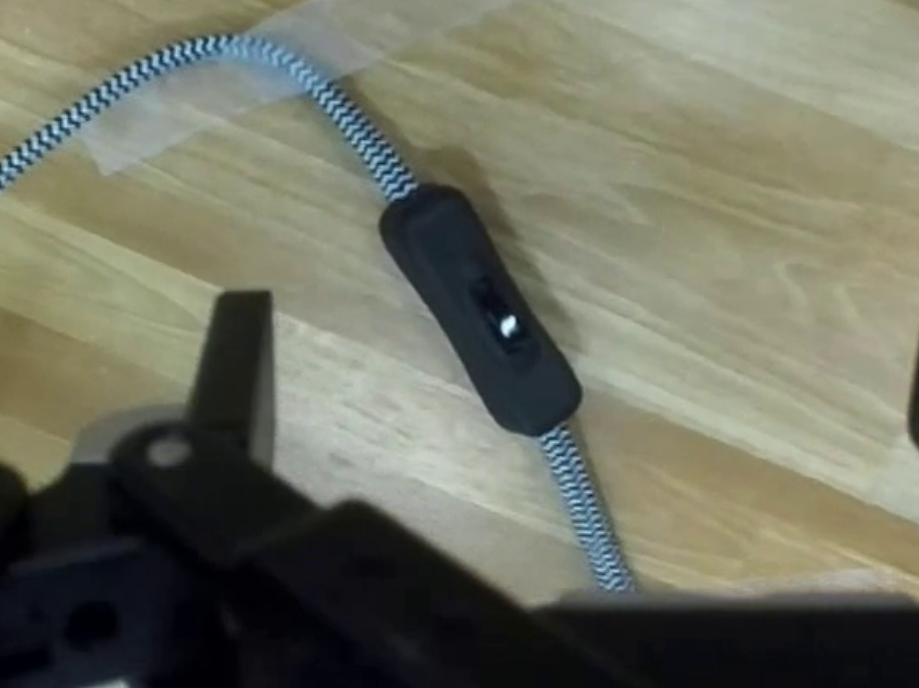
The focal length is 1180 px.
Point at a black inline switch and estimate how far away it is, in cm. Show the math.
Pixel: (432, 231)
Edges: (410, 196), (554, 427)
Span in pixels = √((554 − 410)² + (427 − 196)²) = 272 px
Physical span ≈ 5.9 cm
Depth = focal length × physical span / span in pixels = 1180 × 5.9 / 272 = 25.6 cm
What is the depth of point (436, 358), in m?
0.270
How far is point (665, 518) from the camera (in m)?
0.276
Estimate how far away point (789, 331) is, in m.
0.260
